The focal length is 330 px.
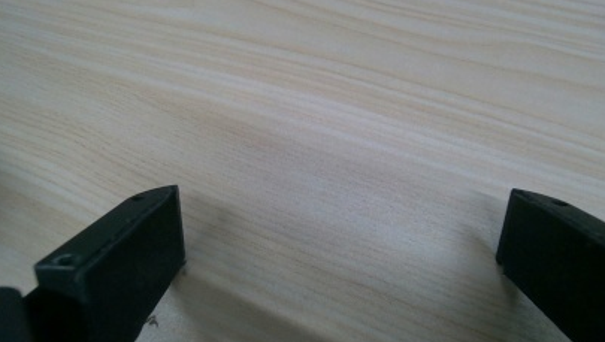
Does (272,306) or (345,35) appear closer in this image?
(272,306)

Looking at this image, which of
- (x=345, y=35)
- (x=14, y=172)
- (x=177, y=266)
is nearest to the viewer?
(x=177, y=266)

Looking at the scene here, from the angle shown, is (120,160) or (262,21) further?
(262,21)

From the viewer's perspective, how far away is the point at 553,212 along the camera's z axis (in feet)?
0.223

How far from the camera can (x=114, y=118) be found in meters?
0.124

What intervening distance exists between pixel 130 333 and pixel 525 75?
0.158 metres

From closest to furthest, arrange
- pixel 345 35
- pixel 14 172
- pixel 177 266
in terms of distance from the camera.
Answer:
pixel 177 266
pixel 14 172
pixel 345 35

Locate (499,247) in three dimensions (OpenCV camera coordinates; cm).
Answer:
(6.0, 2.3, 9.8)

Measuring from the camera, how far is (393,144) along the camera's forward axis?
11.7cm

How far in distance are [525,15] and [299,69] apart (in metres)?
0.108

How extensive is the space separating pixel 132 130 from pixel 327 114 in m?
0.073

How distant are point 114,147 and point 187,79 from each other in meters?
0.038

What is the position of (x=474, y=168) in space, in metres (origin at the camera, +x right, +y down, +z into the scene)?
(0.060, -0.001, 0.112)

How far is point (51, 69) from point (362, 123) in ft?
0.424

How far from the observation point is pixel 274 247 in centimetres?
10.2

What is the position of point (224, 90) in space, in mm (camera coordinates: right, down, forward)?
(-31, -32, 129)

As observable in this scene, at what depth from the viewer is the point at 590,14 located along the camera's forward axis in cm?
14.6

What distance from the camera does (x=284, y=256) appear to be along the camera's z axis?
100 millimetres

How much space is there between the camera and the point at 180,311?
95 millimetres

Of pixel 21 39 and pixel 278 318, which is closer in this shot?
pixel 278 318

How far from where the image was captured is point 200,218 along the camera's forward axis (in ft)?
0.348

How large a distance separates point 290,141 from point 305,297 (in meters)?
0.054

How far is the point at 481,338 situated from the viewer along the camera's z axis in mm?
89
